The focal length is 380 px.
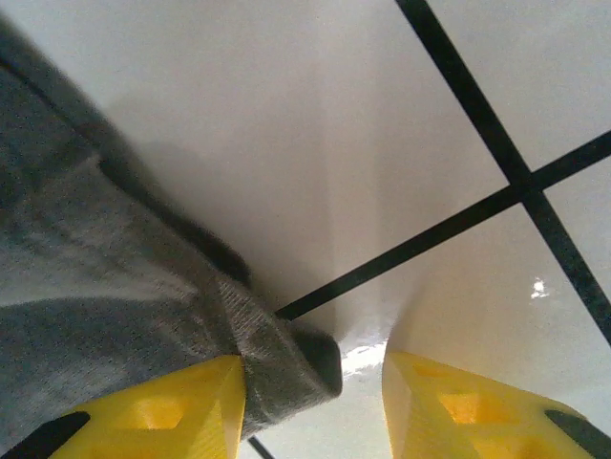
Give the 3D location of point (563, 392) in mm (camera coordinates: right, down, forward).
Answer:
(57, 35, 82)

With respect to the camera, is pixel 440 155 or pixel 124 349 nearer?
pixel 440 155

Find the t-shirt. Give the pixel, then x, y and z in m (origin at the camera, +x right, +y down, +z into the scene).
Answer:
(94,277), at (-0.050, 0.011, 0.089)

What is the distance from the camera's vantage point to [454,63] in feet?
0.209

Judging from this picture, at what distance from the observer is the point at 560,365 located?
0.080m

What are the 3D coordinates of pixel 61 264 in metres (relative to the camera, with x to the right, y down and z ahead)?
(-0.058, 0.007, 0.089)

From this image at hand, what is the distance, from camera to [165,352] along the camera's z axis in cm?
9.4

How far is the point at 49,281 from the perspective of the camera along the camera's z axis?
91mm

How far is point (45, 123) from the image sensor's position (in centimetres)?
8.2

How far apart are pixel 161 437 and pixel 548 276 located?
0.246 feet

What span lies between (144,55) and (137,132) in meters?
0.016

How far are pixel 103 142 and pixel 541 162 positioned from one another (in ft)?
0.302

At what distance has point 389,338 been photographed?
0.290ft

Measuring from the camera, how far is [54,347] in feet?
0.335

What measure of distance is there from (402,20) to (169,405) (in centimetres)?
8.1

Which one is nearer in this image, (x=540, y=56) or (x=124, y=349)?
(x=540, y=56)

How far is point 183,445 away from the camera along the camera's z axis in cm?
5.5
